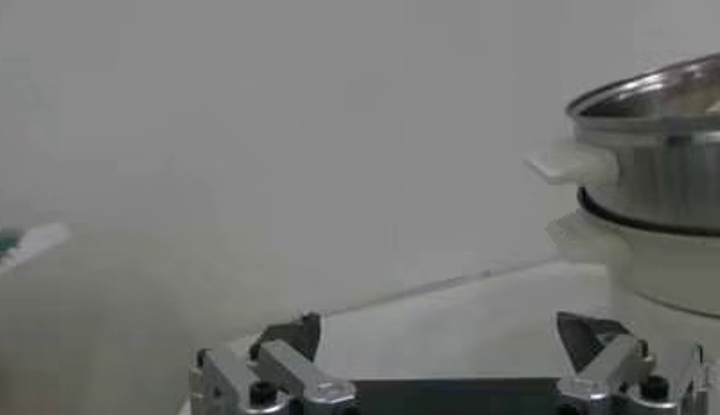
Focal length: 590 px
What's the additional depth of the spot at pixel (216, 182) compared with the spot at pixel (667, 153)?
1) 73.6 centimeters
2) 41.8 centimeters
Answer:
2) 41.8 centimeters
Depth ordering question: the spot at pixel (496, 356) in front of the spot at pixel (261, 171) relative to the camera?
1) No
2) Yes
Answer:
2) Yes
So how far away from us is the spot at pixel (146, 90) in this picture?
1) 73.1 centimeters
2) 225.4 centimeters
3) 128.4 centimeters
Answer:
1) 73.1 centimeters
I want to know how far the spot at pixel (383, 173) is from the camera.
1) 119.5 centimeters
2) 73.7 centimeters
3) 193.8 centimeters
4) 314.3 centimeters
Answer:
2) 73.7 centimeters
